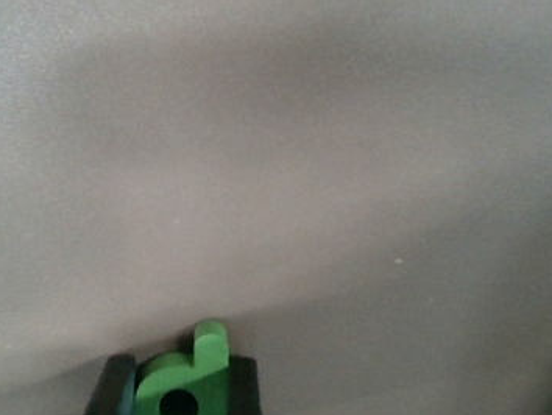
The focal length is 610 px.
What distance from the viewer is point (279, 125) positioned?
0.149 metres

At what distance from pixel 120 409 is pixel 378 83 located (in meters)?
0.098

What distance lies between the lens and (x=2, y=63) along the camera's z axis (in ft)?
0.451

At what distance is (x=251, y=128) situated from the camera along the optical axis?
0.486ft

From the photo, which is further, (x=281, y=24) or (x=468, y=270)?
(x=468, y=270)

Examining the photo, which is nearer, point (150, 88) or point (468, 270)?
point (150, 88)

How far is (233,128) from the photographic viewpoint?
14.8 cm

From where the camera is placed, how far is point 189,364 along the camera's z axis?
0.149 m

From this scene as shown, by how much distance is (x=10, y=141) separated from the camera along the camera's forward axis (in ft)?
0.466

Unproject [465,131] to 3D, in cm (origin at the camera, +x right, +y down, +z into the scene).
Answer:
(4.7, -1.9, 15.5)

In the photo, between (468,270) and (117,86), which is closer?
(117,86)

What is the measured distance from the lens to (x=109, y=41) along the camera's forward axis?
13.9cm

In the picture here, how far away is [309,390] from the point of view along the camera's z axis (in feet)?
0.547

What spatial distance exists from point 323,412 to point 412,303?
3.9cm

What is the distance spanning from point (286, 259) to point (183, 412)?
4.7cm

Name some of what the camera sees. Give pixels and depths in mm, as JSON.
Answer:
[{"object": "green letter", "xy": [183, 390], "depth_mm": 155}]

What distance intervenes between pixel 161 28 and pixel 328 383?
0.102 metres

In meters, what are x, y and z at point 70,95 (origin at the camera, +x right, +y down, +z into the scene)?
(-0.050, -0.027, 0.141)
